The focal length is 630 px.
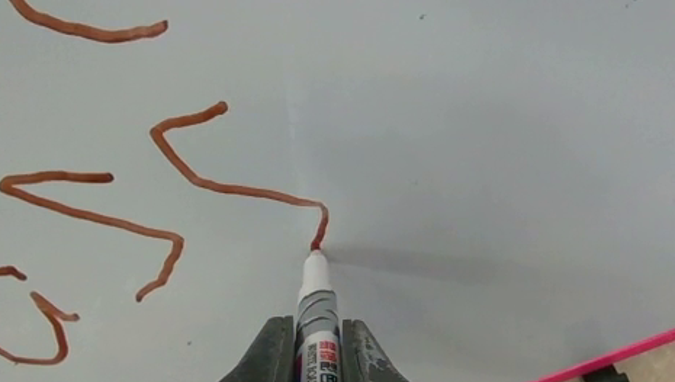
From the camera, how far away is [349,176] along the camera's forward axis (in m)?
0.175

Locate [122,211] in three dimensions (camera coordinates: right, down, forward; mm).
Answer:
(-60, 6, 176)

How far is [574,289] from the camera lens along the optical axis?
8.36 inches

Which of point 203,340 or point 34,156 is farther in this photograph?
point 203,340

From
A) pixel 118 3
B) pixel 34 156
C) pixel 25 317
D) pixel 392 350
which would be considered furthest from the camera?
pixel 392 350

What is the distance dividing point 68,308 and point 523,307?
0.150 metres

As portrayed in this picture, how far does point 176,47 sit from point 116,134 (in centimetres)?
2.9

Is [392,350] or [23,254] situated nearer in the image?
[23,254]

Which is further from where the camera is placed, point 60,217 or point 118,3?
point 60,217

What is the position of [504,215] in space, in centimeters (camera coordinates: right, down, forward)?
(5.0, 0.8, 18.9)

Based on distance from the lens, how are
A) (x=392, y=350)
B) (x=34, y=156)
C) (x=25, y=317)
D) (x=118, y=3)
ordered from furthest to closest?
(x=392, y=350) > (x=25, y=317) > (x=34, y=156) > (x=118, y=3)

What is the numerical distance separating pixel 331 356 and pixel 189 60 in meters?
0.078

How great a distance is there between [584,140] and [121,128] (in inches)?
4.86

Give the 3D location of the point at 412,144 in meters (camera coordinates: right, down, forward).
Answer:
(0.020, -0.012, 0.171)

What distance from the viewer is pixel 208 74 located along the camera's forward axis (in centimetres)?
15.4

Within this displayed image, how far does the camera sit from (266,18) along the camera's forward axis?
5.78 inches

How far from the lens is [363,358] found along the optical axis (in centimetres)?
11.1

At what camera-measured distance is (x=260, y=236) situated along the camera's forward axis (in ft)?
0.609

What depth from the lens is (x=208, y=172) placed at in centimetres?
17.0

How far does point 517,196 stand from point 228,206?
0.084 meters

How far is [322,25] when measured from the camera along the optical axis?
0.149 m

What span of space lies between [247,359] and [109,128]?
3.15 inches

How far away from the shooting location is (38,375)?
214mm
